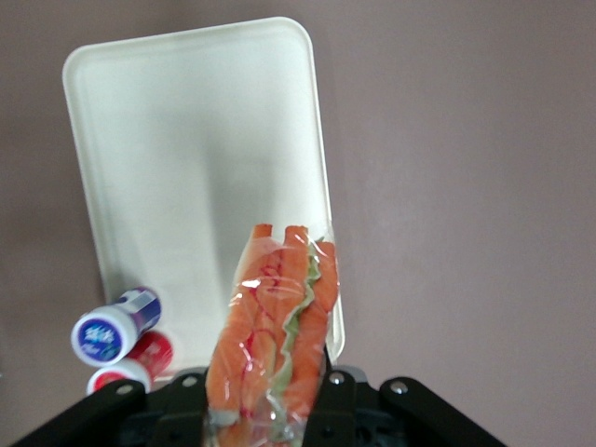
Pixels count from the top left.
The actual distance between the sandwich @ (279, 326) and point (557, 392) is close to 44.6 cm.
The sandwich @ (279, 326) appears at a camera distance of 13.7 cm.
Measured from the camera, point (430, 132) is 37.9 cm away.
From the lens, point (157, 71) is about 38.2 cm away.
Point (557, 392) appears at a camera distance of 41.7 cm.
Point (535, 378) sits 41.6 cm from the camera.
